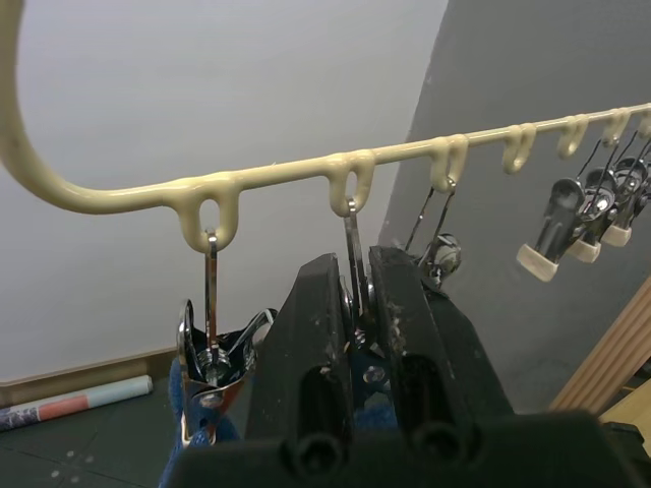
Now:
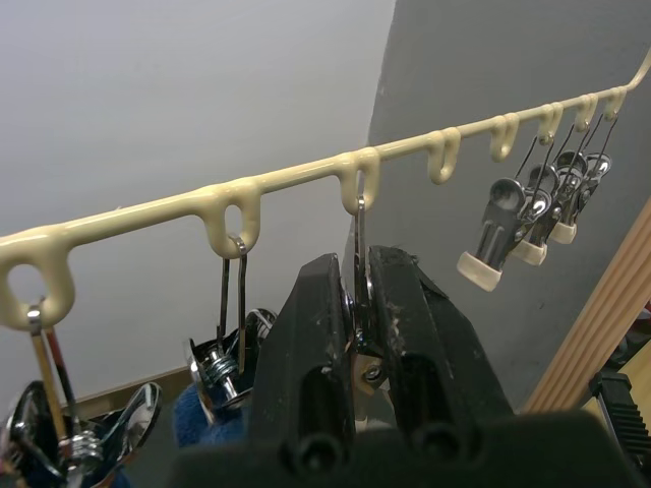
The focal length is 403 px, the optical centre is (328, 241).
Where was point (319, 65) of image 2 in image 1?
[369, 53]
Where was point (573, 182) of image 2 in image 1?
[632, 184]
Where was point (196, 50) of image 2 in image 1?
[251, 34]
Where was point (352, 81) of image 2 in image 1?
[400, 70]
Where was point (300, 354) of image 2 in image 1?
on the gripper
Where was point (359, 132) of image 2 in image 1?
[403, 121]
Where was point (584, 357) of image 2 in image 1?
[619, 358]
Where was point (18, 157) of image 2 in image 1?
[84, 131]
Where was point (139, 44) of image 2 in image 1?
[199, 27]
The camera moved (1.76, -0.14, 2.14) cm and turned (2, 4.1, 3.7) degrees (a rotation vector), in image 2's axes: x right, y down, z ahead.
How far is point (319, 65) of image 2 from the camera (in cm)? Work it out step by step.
Same point in image 1: (369, 53)
Lens distortion: small
Corrected for the turn = (369, 53) rotated by (-2, -4.1, -3.7) degrees = (328, 69)
Shift in x = 328 − 319 = 9 px, too small to triangulate
Depth ≈ 82.6 cm
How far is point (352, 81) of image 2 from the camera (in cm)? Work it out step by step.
Same point in image 1: (400, 70)
Lens distortion: small
Corrected for the turn = (400, 70) rotated by (-2, -4.1, -3.7) degrees = (359, 85)
Shift in x = 359 − 352 = 7 px, too small to triangulate
Depth ≈ 88.7 cm
